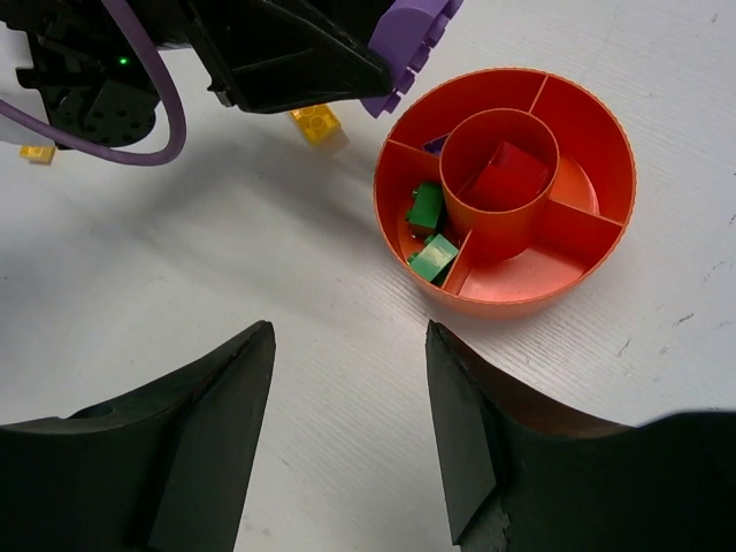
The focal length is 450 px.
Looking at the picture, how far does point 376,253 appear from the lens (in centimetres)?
37.0

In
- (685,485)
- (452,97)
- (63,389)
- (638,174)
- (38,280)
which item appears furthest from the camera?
(38,280)

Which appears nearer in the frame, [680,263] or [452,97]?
[452,97]

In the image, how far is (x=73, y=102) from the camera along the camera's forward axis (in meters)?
0.28

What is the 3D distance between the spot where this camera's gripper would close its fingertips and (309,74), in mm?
132

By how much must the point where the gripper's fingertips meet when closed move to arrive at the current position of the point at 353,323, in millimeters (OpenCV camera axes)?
(-6, 16, 213)

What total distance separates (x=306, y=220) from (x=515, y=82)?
7.78 inches

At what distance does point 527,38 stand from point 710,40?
135 millimetres

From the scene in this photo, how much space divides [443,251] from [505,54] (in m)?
0.21

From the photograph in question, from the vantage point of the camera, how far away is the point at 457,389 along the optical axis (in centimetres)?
10.2

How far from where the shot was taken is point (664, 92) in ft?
1.13

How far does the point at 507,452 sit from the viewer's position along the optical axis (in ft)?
0.22

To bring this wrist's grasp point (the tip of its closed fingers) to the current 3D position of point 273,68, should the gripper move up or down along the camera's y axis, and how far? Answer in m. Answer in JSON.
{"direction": "up", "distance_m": 0.121}

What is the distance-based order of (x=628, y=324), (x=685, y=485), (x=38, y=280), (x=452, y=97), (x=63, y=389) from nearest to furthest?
(x=685, y=485) < (x=452, y=97) < (x=628, y=324) < (x=63, y=389) < (x=38, y=280)

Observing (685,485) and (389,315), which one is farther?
(389,315)

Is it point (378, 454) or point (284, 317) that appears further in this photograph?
point (284, 317)

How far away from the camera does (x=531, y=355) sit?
32.5cm

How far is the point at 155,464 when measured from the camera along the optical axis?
0.226ft

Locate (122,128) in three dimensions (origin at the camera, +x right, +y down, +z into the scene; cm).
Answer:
(-16.9, -10.6, 30.7)

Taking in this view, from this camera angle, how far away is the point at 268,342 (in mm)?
146

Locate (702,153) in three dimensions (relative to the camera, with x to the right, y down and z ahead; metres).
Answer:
(0.246, -0.095, 0.328)

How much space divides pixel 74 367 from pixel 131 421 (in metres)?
0.43

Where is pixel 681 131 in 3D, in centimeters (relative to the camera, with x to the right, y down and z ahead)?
(23.5, -11.4, 33.5)

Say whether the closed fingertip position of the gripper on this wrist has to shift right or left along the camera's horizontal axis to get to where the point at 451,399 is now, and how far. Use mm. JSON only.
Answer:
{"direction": "right", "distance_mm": 26}

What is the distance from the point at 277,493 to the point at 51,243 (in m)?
0.34

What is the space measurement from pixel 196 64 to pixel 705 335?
510mm

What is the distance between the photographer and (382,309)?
0.36 meters
